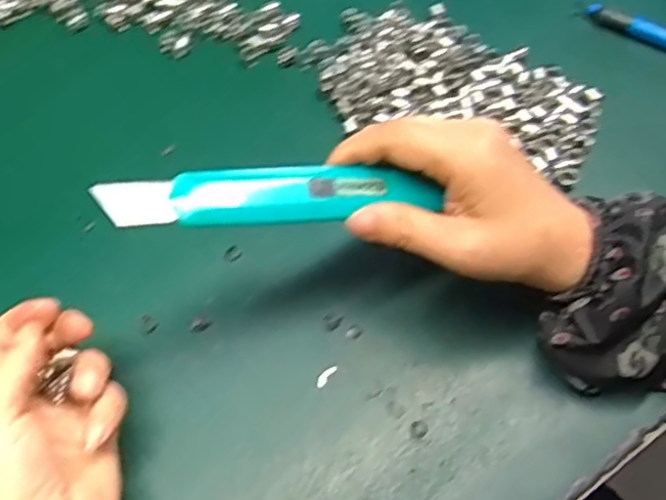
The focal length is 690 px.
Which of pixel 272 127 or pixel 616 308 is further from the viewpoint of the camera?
pixel 272 127

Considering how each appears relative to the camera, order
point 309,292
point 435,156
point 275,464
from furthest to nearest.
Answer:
point 309,292, point 275,464, point 435,156

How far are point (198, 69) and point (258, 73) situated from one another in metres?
0.043

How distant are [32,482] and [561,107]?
0.349m

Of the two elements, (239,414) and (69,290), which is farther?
(69,290)

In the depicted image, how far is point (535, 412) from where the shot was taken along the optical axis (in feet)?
1.128

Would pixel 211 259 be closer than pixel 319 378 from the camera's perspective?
No

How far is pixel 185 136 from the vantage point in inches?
17.48

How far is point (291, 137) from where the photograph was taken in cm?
43.7

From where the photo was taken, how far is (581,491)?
33.0 centimetres

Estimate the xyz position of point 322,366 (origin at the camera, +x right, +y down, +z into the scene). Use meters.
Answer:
(-0.005, 0.061, 0.364)

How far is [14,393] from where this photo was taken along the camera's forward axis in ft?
0.926

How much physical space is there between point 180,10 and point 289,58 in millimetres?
94

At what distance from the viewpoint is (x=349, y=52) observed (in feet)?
1.483

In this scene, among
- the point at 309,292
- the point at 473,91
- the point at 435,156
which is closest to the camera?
the point at 435,156

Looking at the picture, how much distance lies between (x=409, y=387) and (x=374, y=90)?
0.185 m

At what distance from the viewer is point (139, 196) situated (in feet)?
0.939

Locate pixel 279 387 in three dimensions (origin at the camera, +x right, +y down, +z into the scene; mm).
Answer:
(-28, 72, 363)

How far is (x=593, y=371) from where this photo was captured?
332 millimetres

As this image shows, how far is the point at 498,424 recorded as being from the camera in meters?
0.346

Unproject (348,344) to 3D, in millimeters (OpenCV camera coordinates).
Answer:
(8, 50, 368)

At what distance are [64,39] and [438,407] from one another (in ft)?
1.174

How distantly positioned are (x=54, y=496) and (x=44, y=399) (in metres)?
0.058
